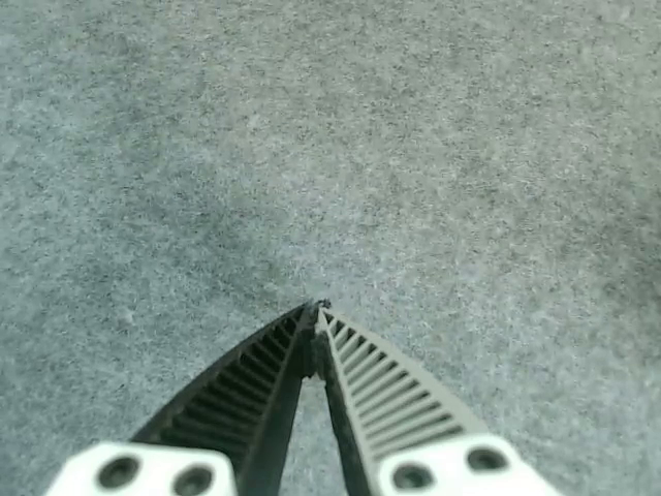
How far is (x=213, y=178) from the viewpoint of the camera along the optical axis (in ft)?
0.721

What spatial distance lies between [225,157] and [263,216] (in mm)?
37

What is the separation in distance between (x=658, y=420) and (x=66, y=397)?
0.237 m

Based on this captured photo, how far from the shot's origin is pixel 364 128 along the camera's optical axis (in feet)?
0.777

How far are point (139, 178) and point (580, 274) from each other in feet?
0.681

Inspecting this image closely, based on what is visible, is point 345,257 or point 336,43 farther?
point 336,43

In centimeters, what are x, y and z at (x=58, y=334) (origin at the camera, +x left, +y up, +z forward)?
(10.9, -3.5, 18.8)

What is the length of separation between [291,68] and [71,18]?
0.122 meters

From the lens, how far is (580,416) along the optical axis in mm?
190

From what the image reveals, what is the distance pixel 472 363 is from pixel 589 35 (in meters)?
0.210

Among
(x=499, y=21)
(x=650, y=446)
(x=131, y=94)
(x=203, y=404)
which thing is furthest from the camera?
(x=499, y=21)

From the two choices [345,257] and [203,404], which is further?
[345,257]

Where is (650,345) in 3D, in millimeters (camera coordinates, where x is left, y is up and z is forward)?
(-139, -43, 203)

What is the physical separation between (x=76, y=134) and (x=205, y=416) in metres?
0.187

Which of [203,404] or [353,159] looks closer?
[203,404]

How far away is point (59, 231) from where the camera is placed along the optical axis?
20.4 cm

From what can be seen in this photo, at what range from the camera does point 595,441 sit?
18.6 centimetres

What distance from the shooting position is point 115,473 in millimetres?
73

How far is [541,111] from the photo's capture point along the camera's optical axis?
0.817ft

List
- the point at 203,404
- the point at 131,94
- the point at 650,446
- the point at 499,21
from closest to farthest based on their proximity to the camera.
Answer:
the point at 203,404 → the point at 650,446 → the point at 131,94 → the point at 499,21

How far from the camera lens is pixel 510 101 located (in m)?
0.250

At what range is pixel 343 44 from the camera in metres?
0.258

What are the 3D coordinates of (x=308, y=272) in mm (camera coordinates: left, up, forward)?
(10, -11, 205)
